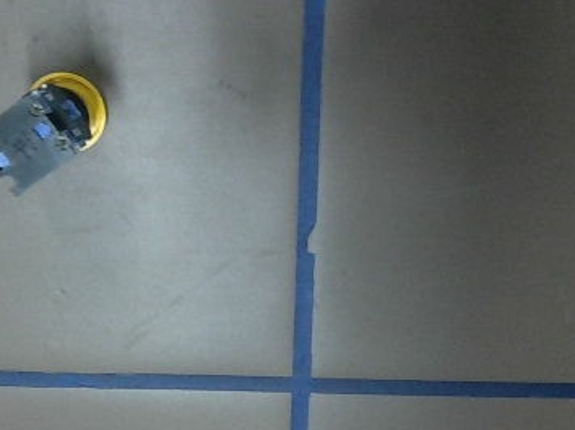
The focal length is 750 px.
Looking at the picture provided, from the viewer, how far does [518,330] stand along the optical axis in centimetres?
41.9

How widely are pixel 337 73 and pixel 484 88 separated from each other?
7.3cm

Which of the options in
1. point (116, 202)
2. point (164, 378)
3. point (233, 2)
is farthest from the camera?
point (164, 378)

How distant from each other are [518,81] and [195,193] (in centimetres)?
16.8

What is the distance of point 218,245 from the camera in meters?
0.40

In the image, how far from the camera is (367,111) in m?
0.38

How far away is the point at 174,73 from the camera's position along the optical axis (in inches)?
14.39

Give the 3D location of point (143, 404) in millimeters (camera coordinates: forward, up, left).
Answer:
(422, -108, 82)

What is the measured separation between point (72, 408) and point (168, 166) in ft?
0.51

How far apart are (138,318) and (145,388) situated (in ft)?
0.14

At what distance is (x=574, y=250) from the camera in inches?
16.00

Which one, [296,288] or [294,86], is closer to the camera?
[294,86]

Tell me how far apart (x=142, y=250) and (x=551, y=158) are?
214mm

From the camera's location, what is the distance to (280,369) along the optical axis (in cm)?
41.9

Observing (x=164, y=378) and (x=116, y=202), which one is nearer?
(x=116, y=202)

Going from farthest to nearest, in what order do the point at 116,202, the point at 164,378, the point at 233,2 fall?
1. the point at 164,378
2. the point at 116,202
3. the point at 233,2

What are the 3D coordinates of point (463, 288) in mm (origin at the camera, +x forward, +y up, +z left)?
(410, -39, -94)

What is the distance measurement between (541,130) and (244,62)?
0.15 metres

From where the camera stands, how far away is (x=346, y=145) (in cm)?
38.2

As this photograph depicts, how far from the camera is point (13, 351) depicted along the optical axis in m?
0.41

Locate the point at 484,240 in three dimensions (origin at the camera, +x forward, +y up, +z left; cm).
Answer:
(40.2, -1.4, -10.3)

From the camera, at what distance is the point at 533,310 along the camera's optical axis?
416 mm

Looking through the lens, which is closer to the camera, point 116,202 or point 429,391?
point 116,202
